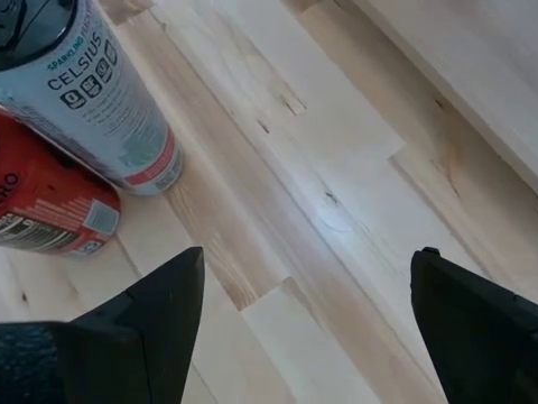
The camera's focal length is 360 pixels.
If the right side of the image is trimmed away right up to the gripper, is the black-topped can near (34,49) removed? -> no
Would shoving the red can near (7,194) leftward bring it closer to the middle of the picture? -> no
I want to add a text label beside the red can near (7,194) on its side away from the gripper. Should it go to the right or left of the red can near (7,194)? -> left
